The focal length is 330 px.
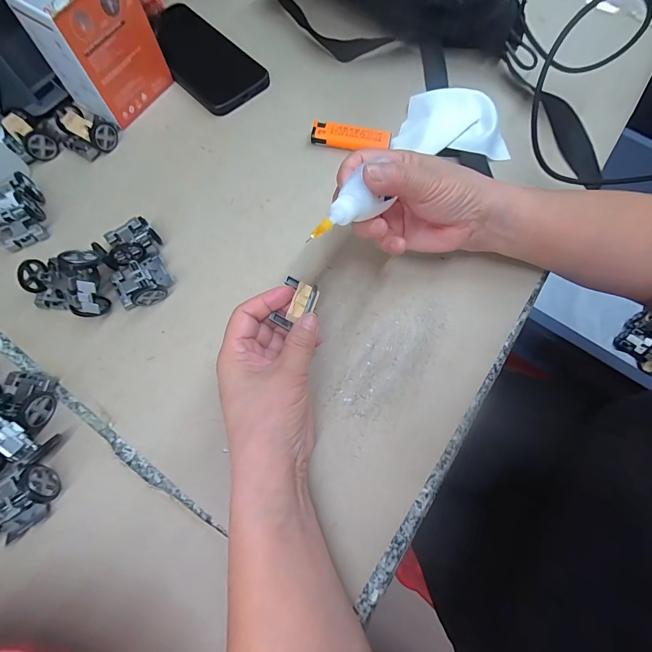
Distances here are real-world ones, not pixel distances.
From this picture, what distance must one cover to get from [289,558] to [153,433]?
138 mm

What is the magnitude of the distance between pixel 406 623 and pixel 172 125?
1161 mm

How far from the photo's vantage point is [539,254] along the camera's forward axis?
27.8 centimetres

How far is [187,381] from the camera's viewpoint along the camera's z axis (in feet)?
0.861

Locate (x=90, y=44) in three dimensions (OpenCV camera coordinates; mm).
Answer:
(-201, -240, 280)

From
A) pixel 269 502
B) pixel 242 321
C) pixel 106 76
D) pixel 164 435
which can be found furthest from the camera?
pixel 106 76

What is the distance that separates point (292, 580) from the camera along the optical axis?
0.181 metres

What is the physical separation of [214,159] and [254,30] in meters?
0.194

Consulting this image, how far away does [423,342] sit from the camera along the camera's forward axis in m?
0.276

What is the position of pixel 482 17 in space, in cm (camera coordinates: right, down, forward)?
(16.6, -32.7, 34.9)

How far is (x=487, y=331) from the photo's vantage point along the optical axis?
284 mm

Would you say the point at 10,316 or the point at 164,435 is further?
the point at 10,316

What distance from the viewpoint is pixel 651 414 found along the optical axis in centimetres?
20.5

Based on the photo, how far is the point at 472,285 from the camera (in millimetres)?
299

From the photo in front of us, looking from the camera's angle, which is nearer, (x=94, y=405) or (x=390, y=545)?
(x=390, y=545)

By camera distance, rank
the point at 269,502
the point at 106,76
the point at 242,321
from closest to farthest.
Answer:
the point at 269,502 < the point at 242,321 < the point at 106,76

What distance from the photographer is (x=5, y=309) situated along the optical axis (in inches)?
10.91

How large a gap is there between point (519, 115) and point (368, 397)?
36.4cm

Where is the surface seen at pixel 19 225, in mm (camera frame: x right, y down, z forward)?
(-271, -88, 291)

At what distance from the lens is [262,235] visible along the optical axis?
1.021 feet

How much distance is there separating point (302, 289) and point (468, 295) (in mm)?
153

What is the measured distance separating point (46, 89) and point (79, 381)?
305 mm
